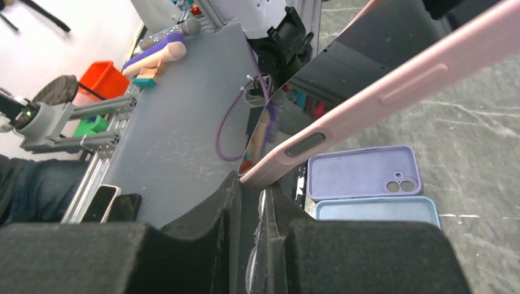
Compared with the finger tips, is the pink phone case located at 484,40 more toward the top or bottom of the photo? Top
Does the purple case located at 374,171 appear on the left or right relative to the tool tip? Right
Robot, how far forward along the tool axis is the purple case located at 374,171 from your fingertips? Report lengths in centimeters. 13.7 centimetres
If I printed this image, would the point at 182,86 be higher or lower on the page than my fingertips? Higher
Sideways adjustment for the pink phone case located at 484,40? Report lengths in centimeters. 5.4 centimetres right
